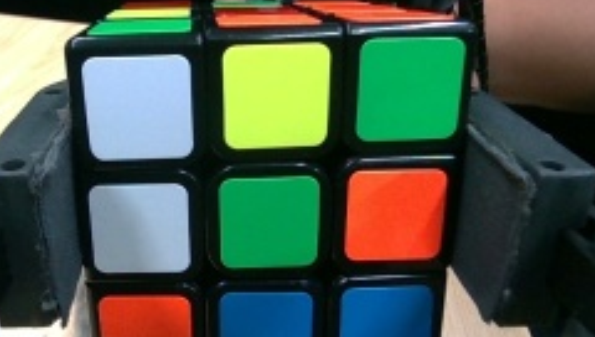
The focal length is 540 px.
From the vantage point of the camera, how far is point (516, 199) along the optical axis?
0.082m

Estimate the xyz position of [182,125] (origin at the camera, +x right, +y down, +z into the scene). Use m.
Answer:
(-0.019, -0.007, 0.085)

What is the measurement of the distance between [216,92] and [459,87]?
1.54 inches

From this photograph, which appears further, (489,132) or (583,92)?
(583,92)

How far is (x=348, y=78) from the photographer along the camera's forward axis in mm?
87

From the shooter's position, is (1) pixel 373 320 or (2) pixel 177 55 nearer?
(2) pixel 177 55

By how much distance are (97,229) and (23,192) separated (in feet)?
0.067

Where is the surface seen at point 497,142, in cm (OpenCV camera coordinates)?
(3.0, -0.4, 8.9)

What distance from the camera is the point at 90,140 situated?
84 mm

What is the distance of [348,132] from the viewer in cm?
9.0

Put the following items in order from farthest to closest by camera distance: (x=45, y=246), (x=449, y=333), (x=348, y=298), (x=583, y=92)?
(x=583, y=92), (x=449, y=333), (x=348, y=298), (x=45, y=246)

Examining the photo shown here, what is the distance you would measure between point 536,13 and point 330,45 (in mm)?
312

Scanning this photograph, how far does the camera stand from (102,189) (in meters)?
0.087

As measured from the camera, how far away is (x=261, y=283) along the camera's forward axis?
97mm

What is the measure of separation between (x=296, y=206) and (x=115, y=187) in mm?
31

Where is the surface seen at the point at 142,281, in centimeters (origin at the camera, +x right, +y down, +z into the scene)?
(-2.7, 2.0, 9.3)

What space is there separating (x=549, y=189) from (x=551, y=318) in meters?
0.027

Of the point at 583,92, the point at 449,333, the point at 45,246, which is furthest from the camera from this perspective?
the point at 583,92

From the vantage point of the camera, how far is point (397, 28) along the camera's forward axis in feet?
0.281

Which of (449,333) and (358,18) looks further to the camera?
(449,333)

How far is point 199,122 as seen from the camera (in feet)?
0.280

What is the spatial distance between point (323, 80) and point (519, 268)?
4.0 centimetres

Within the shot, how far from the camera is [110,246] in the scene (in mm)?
90
